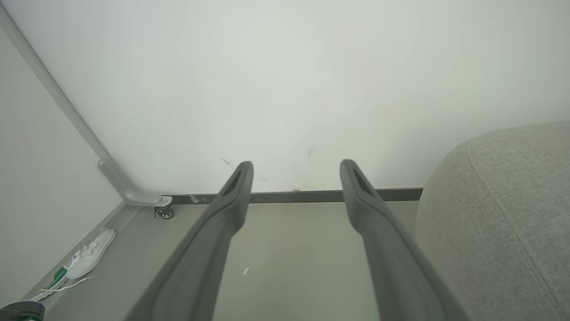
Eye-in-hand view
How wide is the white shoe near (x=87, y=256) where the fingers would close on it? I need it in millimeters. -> 69 mm.
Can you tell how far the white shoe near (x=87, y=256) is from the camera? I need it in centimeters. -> 67.7 cm.
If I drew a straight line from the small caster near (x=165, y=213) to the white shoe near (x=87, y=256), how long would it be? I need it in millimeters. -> 254 mm.
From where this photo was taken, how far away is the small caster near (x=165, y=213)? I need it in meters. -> 0.782 m.
